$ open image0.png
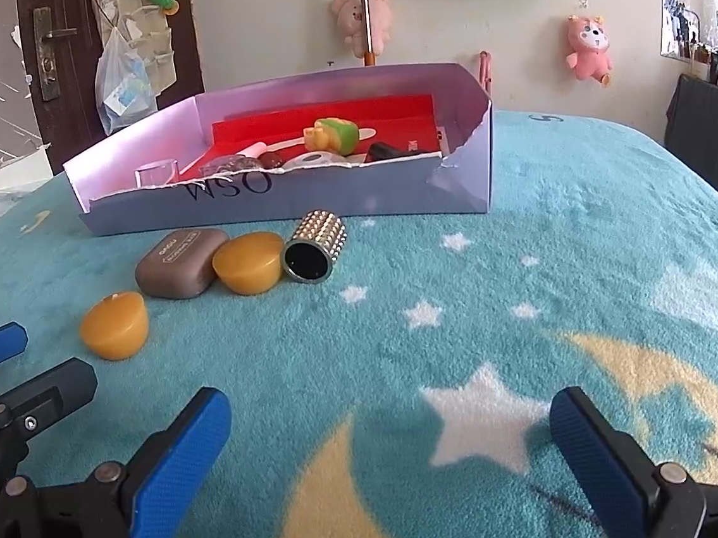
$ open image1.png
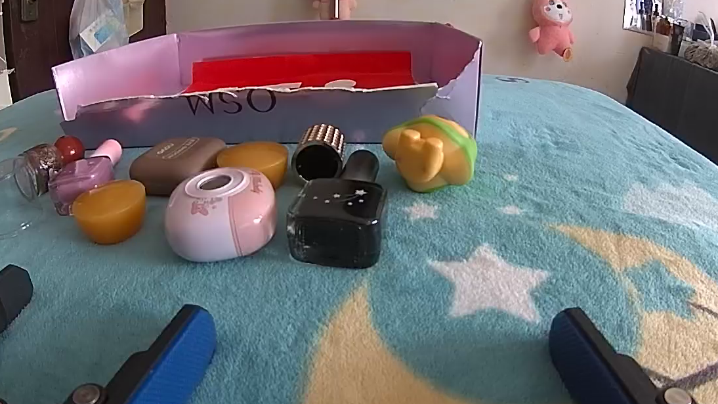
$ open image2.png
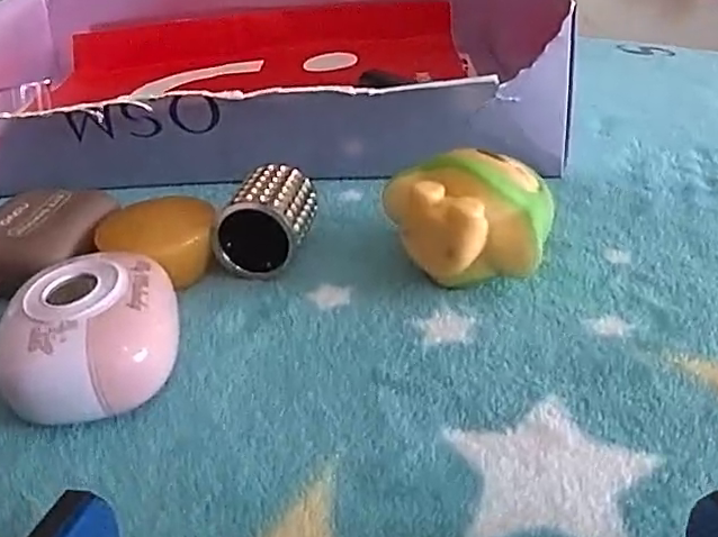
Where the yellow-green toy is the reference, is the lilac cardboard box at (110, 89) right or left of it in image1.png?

Left

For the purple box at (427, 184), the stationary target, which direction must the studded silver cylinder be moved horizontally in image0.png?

Right

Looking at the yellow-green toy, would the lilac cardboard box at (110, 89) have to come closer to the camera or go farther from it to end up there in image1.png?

Closer

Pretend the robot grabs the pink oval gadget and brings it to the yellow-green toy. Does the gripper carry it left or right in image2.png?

Right

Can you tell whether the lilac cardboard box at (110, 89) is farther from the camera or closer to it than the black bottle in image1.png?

Farther

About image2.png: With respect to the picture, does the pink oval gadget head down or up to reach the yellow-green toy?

Up

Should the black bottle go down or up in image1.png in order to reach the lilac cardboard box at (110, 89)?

Up

